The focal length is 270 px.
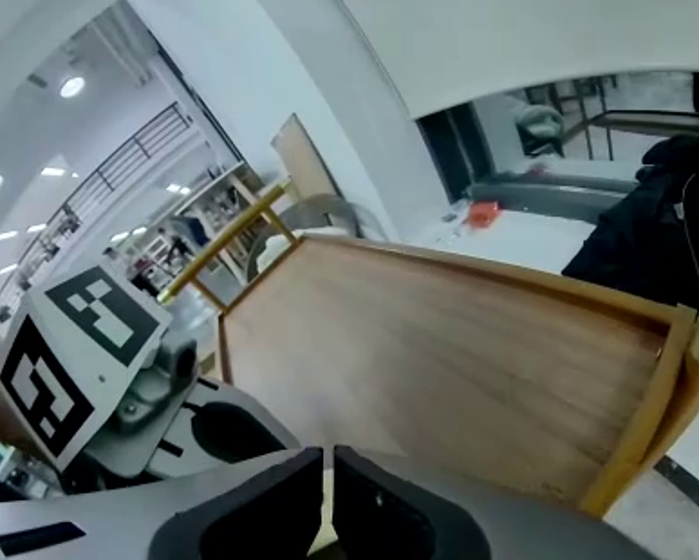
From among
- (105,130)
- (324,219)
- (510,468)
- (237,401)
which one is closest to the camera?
(510,468)

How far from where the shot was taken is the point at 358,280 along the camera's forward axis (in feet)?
1.151

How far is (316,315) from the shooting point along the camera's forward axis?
1.137 ft

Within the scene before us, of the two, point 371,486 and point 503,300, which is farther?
point 503,300

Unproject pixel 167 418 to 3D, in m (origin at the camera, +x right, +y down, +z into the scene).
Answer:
(-0.096, 0.071, 0.114)

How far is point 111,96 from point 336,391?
745.5 centimetres

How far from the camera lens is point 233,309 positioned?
1.878ft

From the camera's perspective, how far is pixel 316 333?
0.314 m

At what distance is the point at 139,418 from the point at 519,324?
234 millimetres

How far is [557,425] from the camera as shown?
113 millimetres

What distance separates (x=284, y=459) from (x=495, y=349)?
15.3 centimetres

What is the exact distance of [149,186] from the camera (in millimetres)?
5134

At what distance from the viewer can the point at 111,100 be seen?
13.387ft

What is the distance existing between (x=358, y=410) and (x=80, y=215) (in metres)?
7.659

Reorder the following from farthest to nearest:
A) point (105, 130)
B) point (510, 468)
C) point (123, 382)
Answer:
1. point (105, 130)
2. point (510, 468)
3. point (123, 382)

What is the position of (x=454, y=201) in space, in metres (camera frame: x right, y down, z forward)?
(0.386, -0.294, 0.982)

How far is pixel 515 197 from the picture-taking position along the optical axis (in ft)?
2.591

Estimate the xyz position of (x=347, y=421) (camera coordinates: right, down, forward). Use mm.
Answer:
(0, 110, 194)

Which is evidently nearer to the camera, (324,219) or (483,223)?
(483,223)

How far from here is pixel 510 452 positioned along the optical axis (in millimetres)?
118

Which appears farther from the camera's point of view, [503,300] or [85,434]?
[503,300]

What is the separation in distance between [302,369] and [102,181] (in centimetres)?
736.8

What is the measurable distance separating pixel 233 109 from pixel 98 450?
2.204 meters
